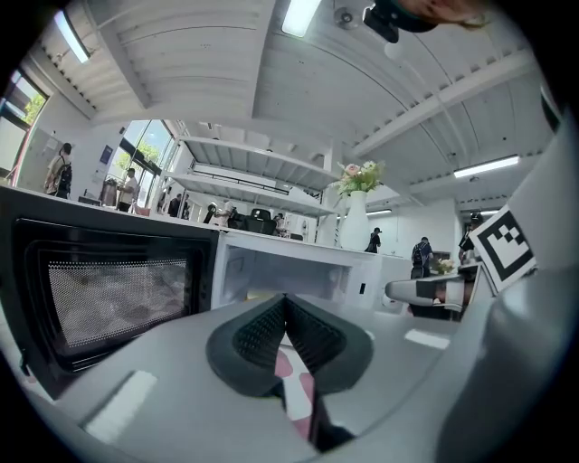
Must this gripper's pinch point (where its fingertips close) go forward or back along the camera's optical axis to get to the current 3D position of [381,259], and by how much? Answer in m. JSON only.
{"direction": "forward", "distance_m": 0.118}

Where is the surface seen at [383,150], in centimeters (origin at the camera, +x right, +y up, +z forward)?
(175.0, 146.8, 205.3)

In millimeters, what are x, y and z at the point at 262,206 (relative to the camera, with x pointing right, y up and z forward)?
(-368, 311, 1863)

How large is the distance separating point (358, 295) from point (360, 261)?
2.83 inches

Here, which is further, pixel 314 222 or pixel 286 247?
pixel 314 222

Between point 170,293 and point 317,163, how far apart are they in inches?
148.61

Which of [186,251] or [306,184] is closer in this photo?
[186,251]

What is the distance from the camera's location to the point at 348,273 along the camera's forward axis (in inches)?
10.52

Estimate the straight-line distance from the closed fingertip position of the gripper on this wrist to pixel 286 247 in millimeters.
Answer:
163

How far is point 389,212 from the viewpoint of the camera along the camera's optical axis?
4.212 m

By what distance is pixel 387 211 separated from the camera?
4.213m

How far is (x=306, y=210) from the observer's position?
170.7 centimetres

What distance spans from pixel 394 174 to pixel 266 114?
3.081 m

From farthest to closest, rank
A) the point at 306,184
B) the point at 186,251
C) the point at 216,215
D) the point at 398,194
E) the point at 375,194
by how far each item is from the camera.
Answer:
the point at 375,194
the point at 398,194
the point at 216,215
the point at 306,184
the point at 186,251

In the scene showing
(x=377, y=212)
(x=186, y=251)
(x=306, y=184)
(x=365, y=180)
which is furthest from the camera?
(x=377, y=212)

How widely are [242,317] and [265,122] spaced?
98.12 inches

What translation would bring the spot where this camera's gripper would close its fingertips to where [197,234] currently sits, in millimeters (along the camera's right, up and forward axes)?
(-173, 43, 109)

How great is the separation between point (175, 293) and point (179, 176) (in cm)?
132.7

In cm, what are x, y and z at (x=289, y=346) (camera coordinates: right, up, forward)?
(-0.1, -26.7, 25.2)

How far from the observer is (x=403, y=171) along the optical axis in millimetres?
2428

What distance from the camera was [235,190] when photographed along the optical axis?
1.290 meters

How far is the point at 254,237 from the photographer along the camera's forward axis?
0.915 ft

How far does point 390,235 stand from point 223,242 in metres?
5.291

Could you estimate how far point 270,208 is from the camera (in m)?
1.918

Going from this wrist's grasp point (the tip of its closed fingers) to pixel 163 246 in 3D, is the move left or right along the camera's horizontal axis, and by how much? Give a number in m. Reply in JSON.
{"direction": "left", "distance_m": 0.196}

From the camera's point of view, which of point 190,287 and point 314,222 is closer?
point 190,287

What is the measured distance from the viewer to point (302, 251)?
0.879 ft
